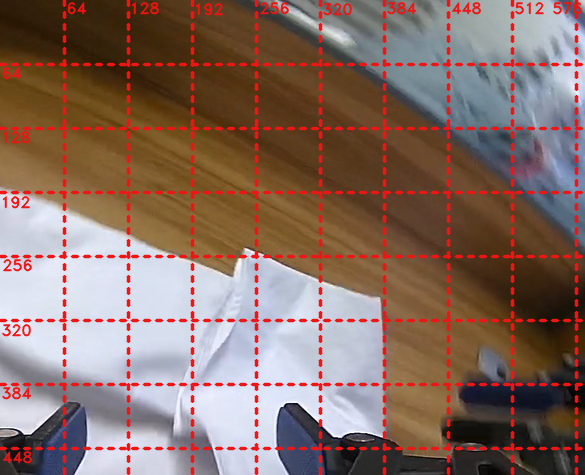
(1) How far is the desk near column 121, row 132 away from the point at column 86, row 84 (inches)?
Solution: 3.0 inches.
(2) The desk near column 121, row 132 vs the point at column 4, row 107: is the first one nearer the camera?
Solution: No.
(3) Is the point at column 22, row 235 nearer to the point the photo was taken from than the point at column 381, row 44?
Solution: Yes.
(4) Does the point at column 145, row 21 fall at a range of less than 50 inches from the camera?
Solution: Yes.
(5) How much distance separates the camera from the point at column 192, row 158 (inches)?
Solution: 19.2 inches.
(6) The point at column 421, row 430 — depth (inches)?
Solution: 16.7 inches.
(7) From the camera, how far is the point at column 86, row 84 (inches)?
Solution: 18.5 inches.
